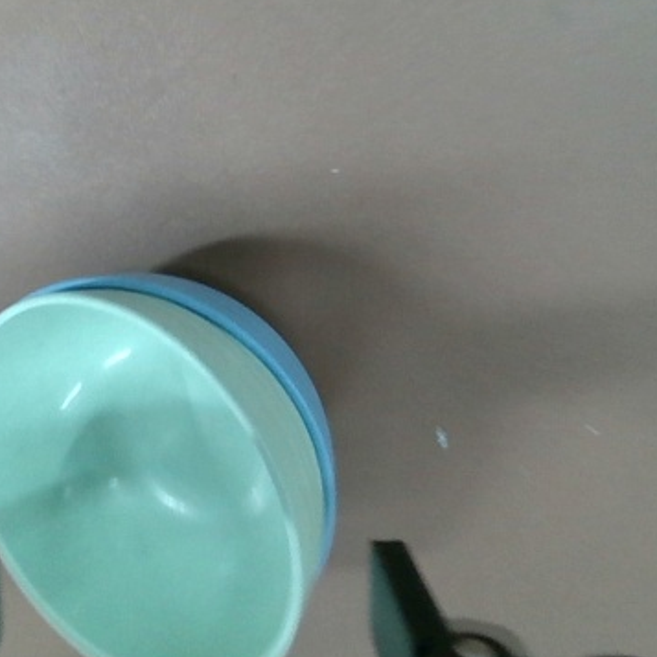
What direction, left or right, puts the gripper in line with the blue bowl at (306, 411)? right
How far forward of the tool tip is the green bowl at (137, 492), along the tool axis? 116 mm
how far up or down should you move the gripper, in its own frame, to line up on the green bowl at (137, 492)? down 29 mm
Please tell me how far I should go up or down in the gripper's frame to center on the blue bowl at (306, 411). up 22 mm
